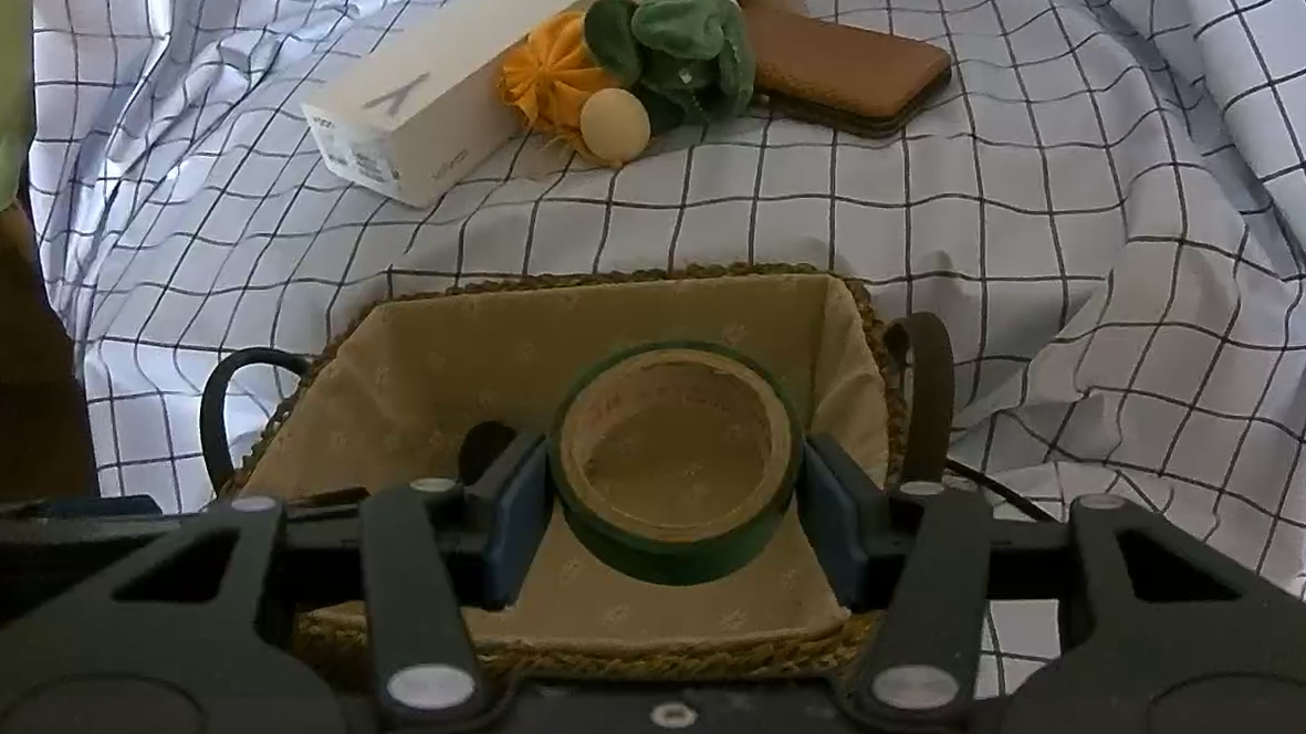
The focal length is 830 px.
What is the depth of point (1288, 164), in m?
0.270
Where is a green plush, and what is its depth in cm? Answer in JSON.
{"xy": [672, 48], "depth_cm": 38.0}
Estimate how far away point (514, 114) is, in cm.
45.3
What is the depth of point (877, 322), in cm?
29.7
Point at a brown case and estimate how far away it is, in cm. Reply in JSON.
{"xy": [826, 72], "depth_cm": 41.2}
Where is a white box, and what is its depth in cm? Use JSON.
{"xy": [415, 112], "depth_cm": 39.6}
